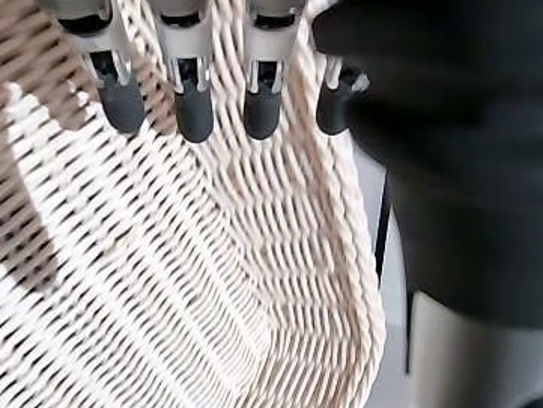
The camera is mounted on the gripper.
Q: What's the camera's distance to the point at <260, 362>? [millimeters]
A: 305
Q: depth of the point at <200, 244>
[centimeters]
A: 25.1
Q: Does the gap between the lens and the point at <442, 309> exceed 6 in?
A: Nope.
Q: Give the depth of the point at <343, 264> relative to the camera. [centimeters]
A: 25.0
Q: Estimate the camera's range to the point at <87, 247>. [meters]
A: 0.194
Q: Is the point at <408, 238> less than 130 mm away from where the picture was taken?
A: Yep.
